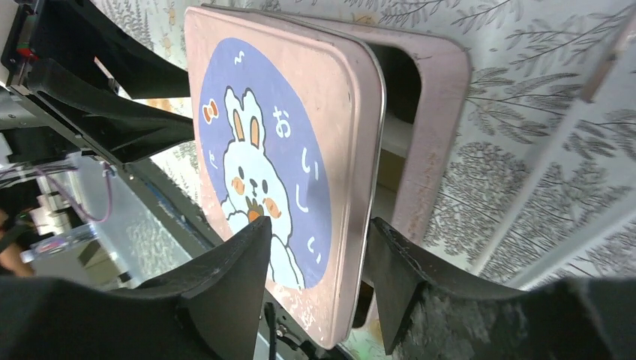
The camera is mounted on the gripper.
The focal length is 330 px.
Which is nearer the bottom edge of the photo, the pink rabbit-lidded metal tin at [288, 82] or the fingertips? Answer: The fingertips
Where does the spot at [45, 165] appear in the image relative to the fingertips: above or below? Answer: Above
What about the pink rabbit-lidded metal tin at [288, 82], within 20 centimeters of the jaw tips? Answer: Yes
